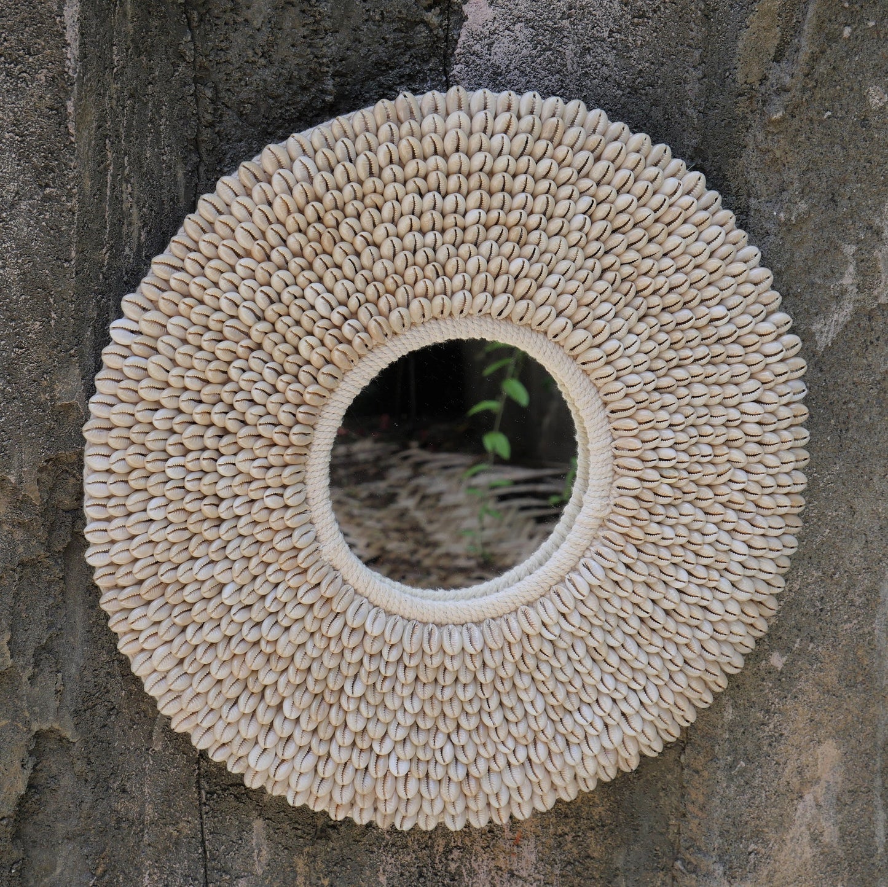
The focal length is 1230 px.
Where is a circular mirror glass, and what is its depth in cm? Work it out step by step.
Position in the image: (453, 464)
Edge pixels: (364, 562), (542, 367)
Span in the image = √((542 - 364)² + (562 - 367)²) = 264 px
Actual span ≈ 16.0 cm
Distance from the camera = focal length · actual span / span in the image = 1230 · 16.0 / 264 = 74.5 cm
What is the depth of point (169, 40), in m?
0.469
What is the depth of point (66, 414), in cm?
46.7
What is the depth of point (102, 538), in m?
0.456
